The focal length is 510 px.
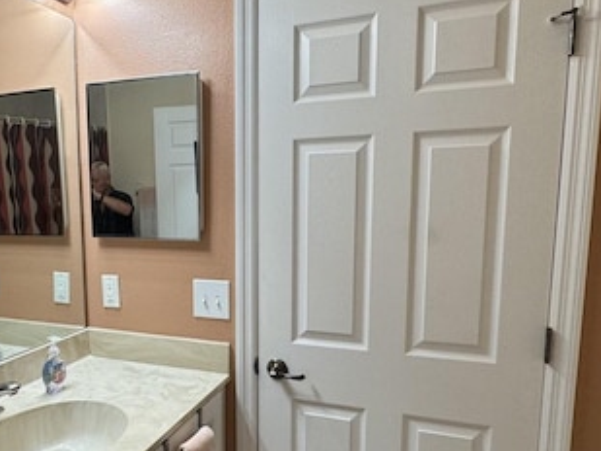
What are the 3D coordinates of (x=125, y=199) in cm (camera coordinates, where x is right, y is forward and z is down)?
(-60, 166, -9)

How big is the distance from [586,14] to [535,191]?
409mm

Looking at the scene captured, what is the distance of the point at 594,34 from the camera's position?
4.54 ft

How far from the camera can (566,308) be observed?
4.68 ft

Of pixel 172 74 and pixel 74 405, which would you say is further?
pixel 172 74

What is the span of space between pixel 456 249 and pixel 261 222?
0.54 metres

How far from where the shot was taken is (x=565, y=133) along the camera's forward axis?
1.41 meters

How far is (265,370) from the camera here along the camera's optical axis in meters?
1.61

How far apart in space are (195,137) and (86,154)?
434mm

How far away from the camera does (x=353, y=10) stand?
1.50 m

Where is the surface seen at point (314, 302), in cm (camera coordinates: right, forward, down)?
(2, 156, 24)

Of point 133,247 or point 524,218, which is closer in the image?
point 524,218

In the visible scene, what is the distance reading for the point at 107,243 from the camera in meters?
1.71

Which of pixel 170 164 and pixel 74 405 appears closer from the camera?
pixel 74 405

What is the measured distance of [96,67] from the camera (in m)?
1.70

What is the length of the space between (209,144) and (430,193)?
662 mm

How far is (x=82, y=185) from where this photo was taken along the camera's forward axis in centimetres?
172

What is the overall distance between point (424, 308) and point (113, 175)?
1.06m

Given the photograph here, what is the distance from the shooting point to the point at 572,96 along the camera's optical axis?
4.60ft

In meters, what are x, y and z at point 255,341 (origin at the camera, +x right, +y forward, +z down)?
(-0.16, 1.61, 0.37)

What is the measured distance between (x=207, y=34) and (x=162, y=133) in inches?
12.8
